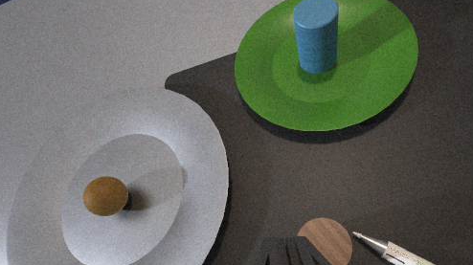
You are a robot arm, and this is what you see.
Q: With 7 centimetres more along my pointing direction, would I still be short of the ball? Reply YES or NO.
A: YES
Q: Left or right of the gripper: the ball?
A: left
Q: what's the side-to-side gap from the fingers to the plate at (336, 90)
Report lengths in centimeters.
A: right by 7.9
